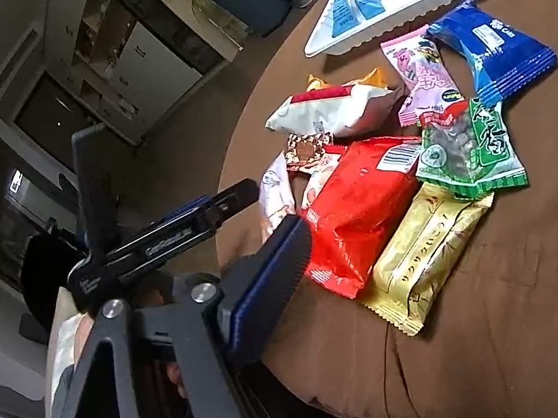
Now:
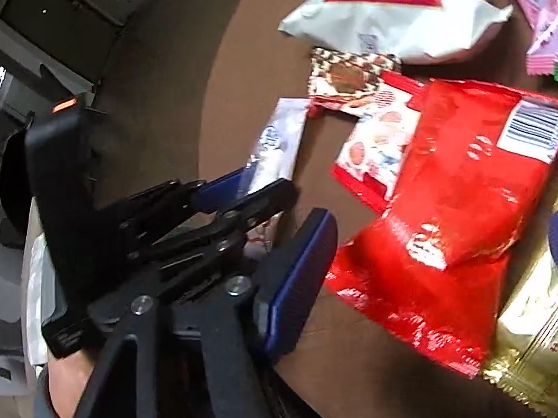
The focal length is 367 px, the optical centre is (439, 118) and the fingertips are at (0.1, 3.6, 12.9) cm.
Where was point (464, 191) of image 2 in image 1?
[353, 194]
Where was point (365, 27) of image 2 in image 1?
[315, 117]
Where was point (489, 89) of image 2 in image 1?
[382, 140]
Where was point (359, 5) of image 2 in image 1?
[309, 103]
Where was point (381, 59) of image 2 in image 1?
[323, 135]
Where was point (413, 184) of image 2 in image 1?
[330, 192]
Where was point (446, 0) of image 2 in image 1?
[352, 91]
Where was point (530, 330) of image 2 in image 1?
[389, 269]
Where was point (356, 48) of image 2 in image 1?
[312, 132]
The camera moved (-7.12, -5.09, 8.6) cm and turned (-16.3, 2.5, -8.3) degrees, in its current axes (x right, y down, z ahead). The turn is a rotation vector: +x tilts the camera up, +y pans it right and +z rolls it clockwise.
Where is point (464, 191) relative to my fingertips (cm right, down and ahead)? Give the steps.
In image 1: (353, 194)
Lens distortion: small
Without the rotation = (353, 194) rotated by (16.3, -2.5, 8.3) degrees = (335, 75)
Shift in x = 335 - 464 = -129 px
Pixels from centre = 335 - 439 = -104 px
Depth = (focal length * move right - pixels from centre * move ahead) / shift = (367 * (-7.12) - (-104) * 8.6) / (-129) = (-2613.04 - (-894.4)) / (-129) = -1718.64 / (-129) = 13.3 cm
Right of the camera = (x - centre x) * depth / focal length = (464 - 439) * 13.3 / 367 = 0.9 cm
Down from the camera = (y - centre y) * depth / focal length = (191 - 118) * 13.3 / 367 = 2.6 cm
From the fingertips = (right, down, depth) - fingertips = (0.9, 2.6, 13.3) - (0.1, 3.6, 12.9) = (0.8, -1.0, 0.4) cm
Between the fingers? maybe
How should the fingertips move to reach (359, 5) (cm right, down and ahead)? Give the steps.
In image 1: (309, 103)
Lens distortion: too large to triangulate
Depth: about 19.7 cm
Right of the camera: about -4.6 cm
Down from the camera: about -6.4 cm
From the fingertips = (right, down, depth) - fingertips = (-4.6, -6.4, 19.7) - (0.1, 3.6, 12.9) = (-4.7, -10.0, 6.8) cm
Between the fingers? no
